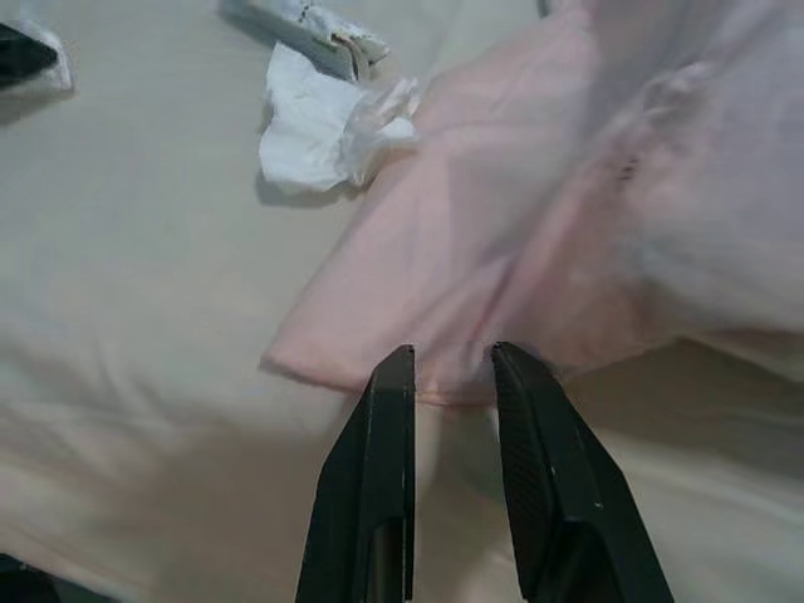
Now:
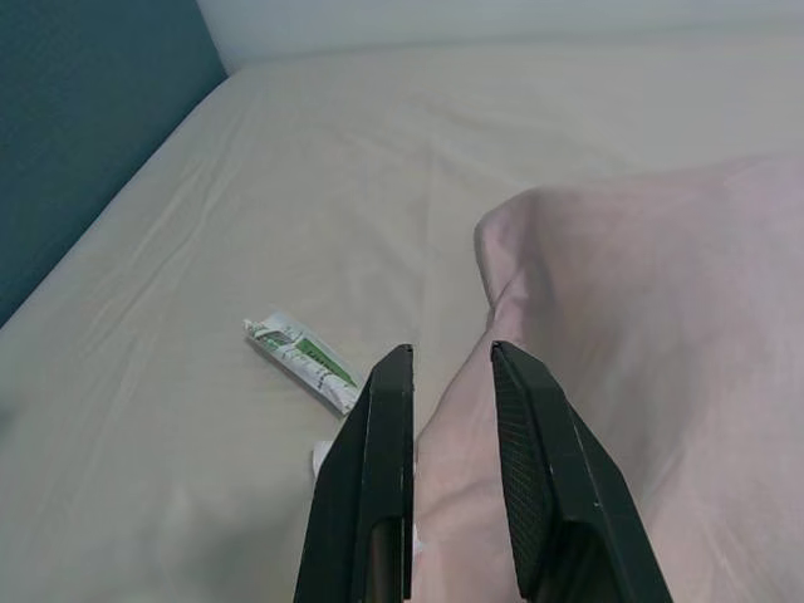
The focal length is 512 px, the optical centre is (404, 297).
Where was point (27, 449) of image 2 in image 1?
out of view
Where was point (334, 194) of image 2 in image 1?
out of view
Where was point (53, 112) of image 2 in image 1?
out of view
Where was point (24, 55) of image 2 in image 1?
out of view
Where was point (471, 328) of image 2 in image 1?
[528, 16]
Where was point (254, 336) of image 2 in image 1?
out of view
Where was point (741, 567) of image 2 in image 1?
out of view
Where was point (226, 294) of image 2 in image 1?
out of view
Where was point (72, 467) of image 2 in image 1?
out of view
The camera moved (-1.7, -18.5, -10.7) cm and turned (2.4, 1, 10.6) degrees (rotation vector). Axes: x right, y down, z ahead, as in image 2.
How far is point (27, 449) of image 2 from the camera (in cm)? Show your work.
In image 1: out of view, so can't triangulate
Depth by eye ~ 37.0 cm
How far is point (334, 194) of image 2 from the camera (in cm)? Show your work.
In image 1: out of view, so can't triangulate
Depth by eye ~ 57.1 cm
